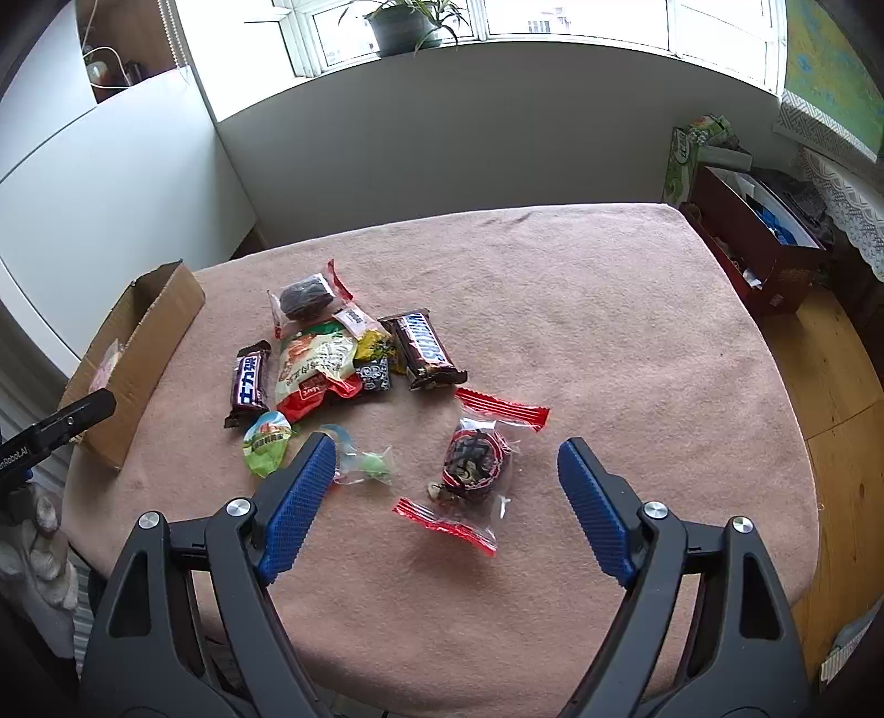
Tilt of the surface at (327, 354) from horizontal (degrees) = 24
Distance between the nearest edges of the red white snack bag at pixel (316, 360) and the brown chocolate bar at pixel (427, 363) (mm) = 30
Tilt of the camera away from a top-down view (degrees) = 38
